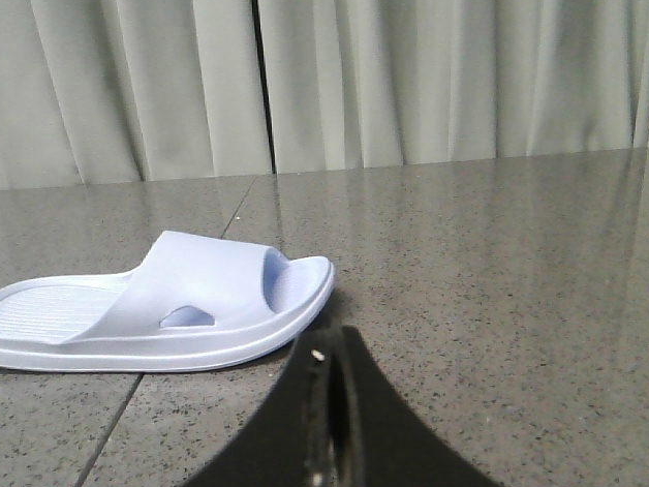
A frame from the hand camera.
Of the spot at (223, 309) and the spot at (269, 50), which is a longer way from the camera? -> the spot at (269, 50)
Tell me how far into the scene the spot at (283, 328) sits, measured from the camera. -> 30.2 centimeters
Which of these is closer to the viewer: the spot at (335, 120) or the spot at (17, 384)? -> the spot at (17, 384)
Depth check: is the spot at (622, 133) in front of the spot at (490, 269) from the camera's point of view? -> no
